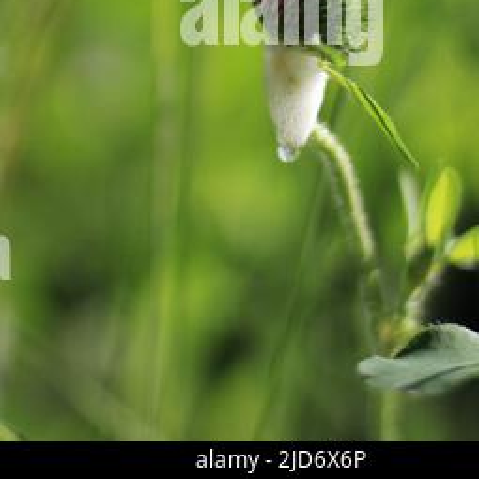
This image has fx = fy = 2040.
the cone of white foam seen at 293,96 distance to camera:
38.6 centimetres
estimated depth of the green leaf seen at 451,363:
36.3 centimetres
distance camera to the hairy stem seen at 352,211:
38.8 centimetres
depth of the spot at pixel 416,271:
41.1 centimetres
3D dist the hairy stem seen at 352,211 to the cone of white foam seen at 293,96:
2.5 centimetres
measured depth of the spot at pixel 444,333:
36.8 centimetres
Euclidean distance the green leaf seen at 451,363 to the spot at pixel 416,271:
5.0 centimetres
